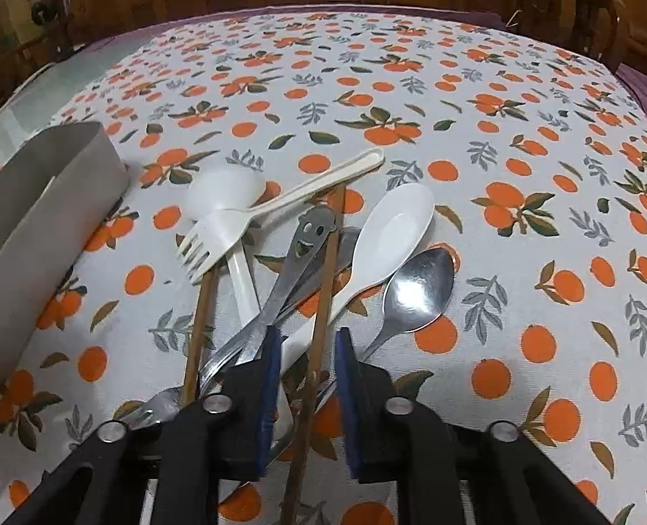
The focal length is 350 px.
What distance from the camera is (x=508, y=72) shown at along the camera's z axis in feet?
1.036

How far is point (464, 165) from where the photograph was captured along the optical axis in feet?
0.713

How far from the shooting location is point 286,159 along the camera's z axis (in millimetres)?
234

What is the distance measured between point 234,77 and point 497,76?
0.954 feet

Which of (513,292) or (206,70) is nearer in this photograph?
(513,292)

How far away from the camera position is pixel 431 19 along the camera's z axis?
441 mm

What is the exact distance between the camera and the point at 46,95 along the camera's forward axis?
48.4 cm

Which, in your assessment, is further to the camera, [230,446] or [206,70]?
[206,70]

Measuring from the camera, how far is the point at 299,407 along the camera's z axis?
0.137 metres

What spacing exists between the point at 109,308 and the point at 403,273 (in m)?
0.161

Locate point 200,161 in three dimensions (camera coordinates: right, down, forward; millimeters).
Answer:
(-93, -77, 243)

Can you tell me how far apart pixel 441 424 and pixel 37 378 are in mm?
212

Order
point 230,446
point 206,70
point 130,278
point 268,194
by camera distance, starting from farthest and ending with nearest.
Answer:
point 206,70 → point 268,194 → point 130,278 → point 230,446

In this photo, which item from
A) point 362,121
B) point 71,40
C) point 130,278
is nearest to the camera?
point 130,278

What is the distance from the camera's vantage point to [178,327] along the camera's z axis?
0.534 ft

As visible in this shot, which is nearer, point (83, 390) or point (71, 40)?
point (83, 390)

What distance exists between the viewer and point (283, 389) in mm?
142

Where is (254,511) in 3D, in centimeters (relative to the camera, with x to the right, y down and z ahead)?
(-2.6, 10.0, 11.1)

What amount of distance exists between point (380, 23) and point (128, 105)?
14.82 inches

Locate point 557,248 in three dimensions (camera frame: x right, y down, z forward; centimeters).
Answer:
(14.0, -0.7, 17.3)

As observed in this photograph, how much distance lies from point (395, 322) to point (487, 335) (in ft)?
0.149

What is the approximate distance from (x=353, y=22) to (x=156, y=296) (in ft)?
1.601

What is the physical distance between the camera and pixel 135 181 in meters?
0.239
